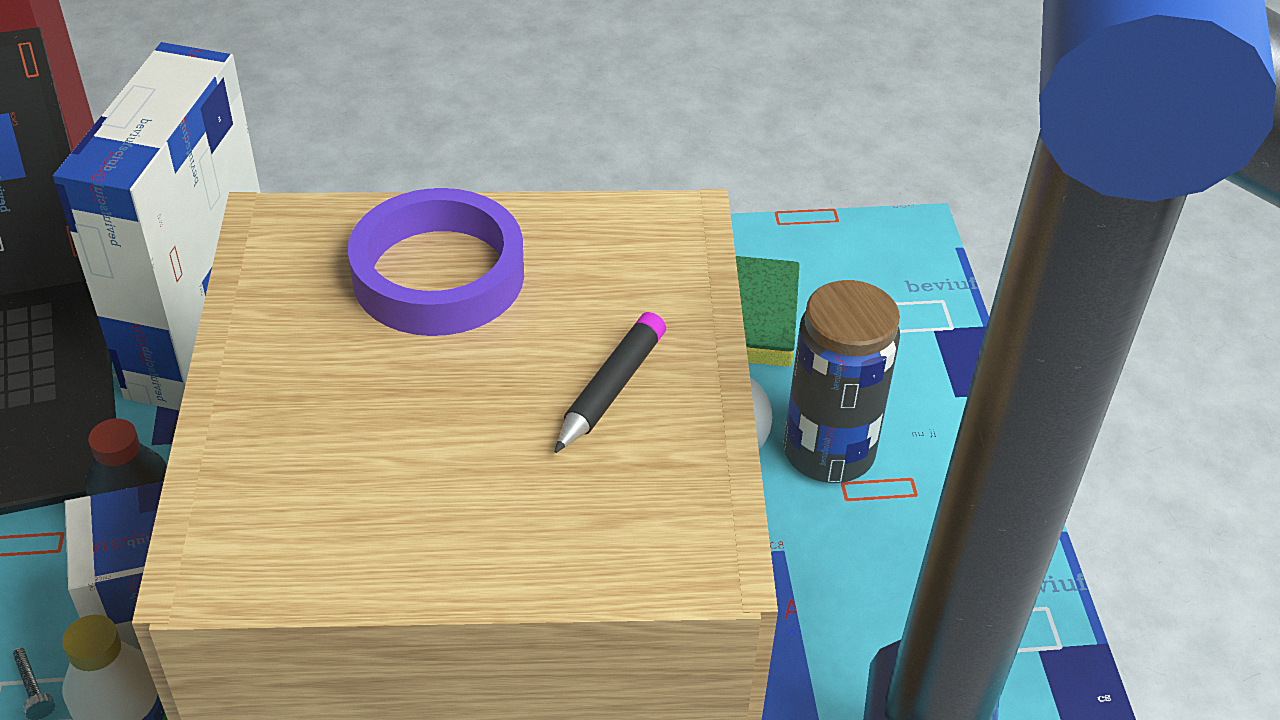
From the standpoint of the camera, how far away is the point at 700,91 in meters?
2.525

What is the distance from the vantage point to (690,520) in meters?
0.766

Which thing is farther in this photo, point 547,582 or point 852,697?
point 852,697

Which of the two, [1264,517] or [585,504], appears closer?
[585,504]

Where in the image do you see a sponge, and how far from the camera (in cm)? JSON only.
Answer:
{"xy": [768, 308], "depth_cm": 127.7}

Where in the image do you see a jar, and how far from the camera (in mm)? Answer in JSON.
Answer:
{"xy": [841, 380], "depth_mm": 1093}

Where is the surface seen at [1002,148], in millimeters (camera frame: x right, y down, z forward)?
(571, -333, 2440)

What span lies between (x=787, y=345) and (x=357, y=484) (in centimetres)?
54.3

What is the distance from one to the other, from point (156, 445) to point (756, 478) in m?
0.592

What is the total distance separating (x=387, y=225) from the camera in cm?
88.7

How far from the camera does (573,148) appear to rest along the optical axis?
7.923 ft

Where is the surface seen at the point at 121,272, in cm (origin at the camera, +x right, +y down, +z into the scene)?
(-37.3, -6.3, 111.5)

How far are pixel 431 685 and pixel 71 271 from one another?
0.692 metres

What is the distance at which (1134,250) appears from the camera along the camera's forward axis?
603 millimetres

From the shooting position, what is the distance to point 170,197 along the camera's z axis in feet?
3.636

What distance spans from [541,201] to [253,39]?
1.820m

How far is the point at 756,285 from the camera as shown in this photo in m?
1.296

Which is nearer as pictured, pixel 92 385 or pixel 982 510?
pixel 982 510

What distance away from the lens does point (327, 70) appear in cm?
254.1
